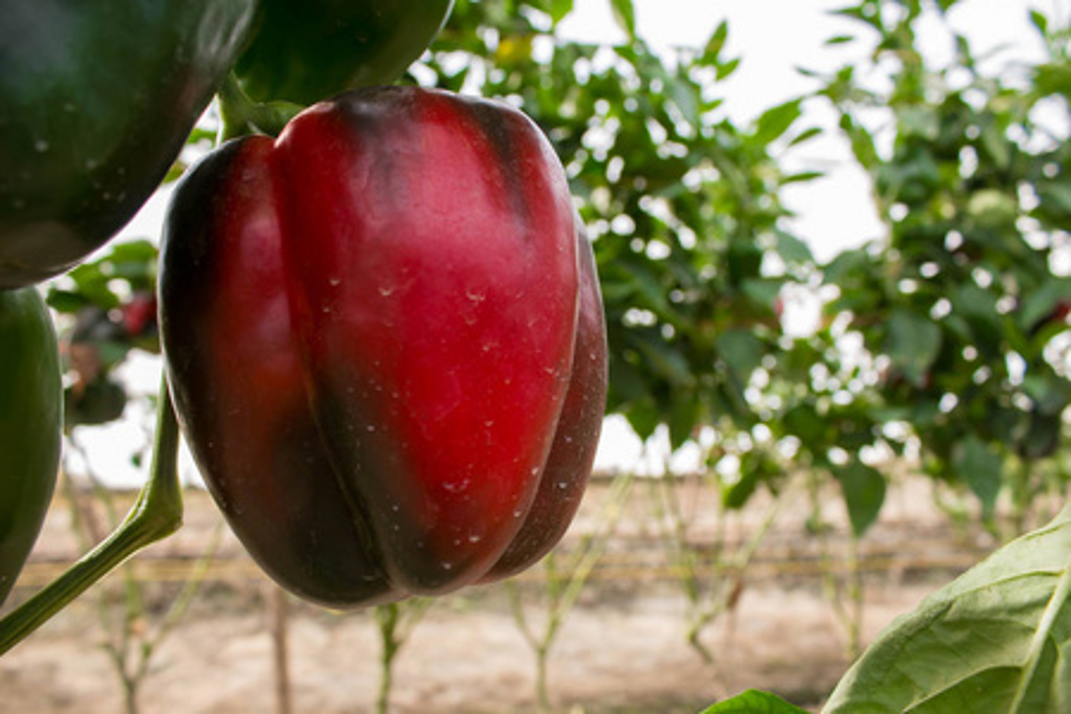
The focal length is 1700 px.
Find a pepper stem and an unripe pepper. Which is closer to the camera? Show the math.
Pepper stem: pixel (251, 113), depth ≈ 34.6 cm
Unripe pepper: pixel (384, 341), depth ≈ 31.3 cm
Depths: 31.3 < 34.6
Closer: unripe pepper
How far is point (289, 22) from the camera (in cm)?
35.2
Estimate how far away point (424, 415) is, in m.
0.316
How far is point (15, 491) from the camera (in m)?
0.362
